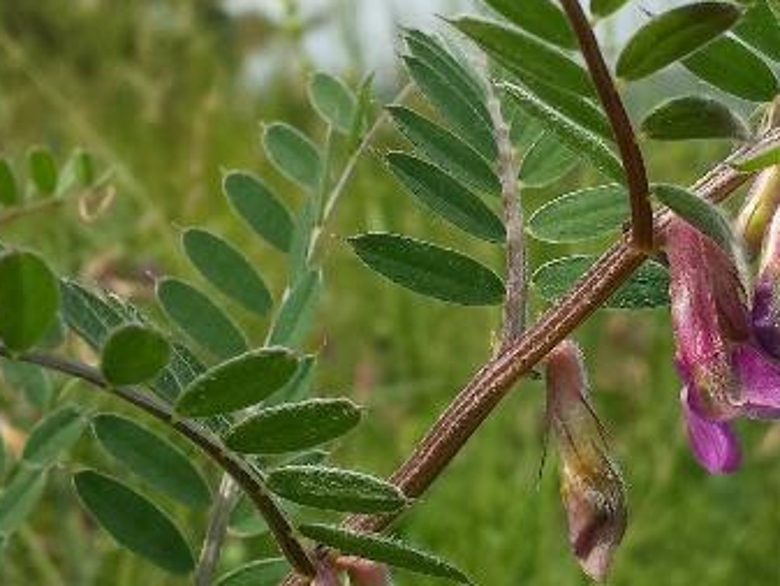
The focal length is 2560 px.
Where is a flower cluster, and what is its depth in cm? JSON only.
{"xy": [744, 332], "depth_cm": 19.1}
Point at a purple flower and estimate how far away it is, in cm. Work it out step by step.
Pixel: (718, 350)
Opposite edges: (686, 223), (737, 469)
Size in pixels = sqrt((737 - 686)^2 + (469 - 223)^2) = 251 px
Actual size ≈ 1.9 cm
Distance from the camera = focal length * actual size / size in pixels = 2560 * 1.9 / 251 = 19.4 cm
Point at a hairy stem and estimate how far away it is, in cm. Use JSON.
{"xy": [52, 364], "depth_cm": 17.4}
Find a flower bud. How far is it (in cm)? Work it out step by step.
Pixel: (584, 464)
Opposite edges: (561, 346), (605, 577)
Size in pixels = sqrt((605 - 561)^2 + (577 - 346)^2) = 235 px
Actual size ≈ 1.8 cm
Distance from the camera = focal length * actual size / size in pixels = 2560 * 1.8 / 235 = 19.6 cm
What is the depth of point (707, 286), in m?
0.187
